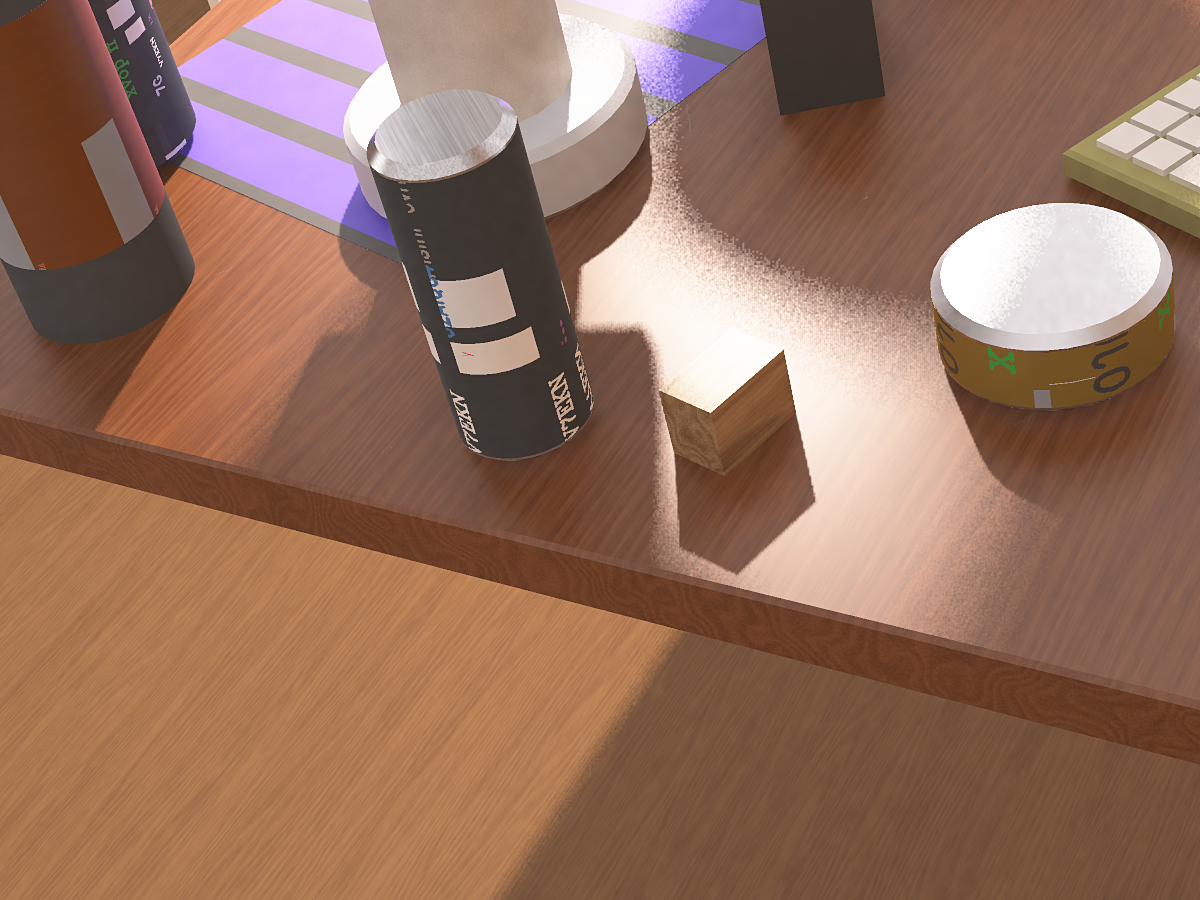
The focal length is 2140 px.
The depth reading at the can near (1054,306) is 747 millimeters.
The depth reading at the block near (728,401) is 755 millimeters.
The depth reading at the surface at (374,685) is 1739 millimeters.
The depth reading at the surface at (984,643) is 683 millimeters.
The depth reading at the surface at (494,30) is 886 millimeters.
